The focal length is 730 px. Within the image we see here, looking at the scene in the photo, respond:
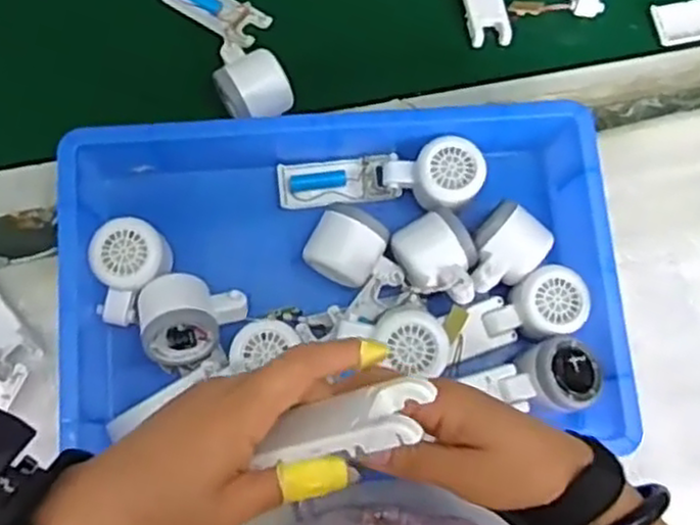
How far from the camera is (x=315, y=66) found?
842 mm

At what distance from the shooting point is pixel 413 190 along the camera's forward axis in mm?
632

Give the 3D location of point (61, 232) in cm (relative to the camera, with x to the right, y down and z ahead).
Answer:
(-22.0, -2.3, 55.8)

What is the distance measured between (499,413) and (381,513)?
0.205 m

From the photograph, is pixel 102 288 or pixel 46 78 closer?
pixel 102 288

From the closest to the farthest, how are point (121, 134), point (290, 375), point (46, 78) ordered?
point (290, 375)
point (121, 134)
point (46, 78)

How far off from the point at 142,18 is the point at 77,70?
0.088 m

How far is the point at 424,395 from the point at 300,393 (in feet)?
0.179

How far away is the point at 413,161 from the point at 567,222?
14.1 cm

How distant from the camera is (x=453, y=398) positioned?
1.222ft

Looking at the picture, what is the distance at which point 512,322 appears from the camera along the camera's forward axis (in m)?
0.601

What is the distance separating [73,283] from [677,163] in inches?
20.91

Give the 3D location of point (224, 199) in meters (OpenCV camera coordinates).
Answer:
(-0.110, -0.055, 0.636)

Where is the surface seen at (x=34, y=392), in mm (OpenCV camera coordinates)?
(-260, 107, 602)

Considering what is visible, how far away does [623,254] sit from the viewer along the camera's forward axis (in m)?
0.671

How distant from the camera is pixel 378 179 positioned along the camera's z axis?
0.628 m

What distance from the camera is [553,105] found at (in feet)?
1.988

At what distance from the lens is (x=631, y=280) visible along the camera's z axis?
66.8 cm

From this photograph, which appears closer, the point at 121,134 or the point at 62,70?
the point at 121,134

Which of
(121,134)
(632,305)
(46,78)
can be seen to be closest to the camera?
(121,134)

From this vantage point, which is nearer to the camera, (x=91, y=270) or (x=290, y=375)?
(x=290, y=375)

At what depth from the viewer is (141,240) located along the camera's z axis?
57.3 centimetres

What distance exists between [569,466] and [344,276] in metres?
0.267
